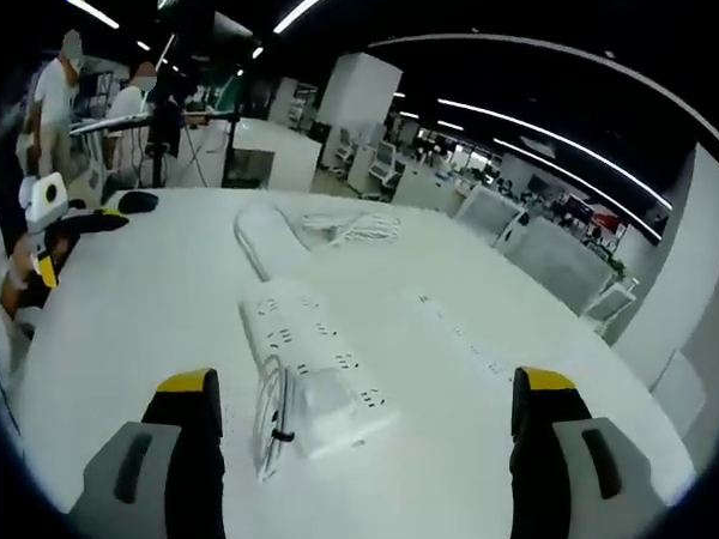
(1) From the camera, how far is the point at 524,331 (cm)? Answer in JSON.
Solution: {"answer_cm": 43.6}
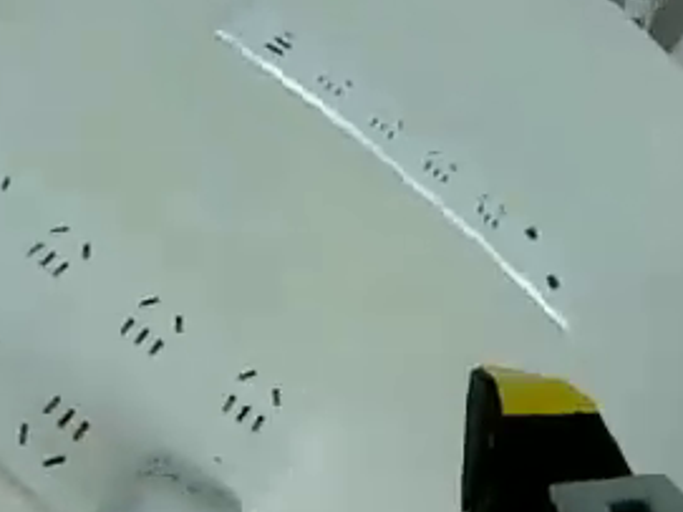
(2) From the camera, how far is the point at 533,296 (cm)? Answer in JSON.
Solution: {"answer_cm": 34.1}
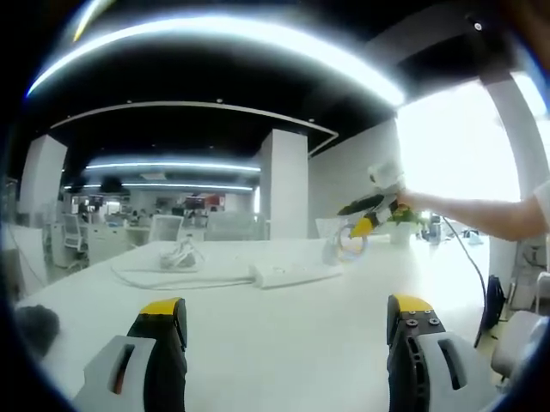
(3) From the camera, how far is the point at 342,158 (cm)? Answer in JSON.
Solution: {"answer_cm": 300.7}
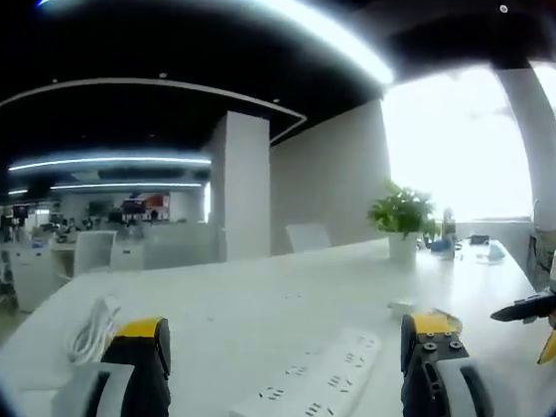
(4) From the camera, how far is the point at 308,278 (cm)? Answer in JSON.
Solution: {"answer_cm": 62.3}
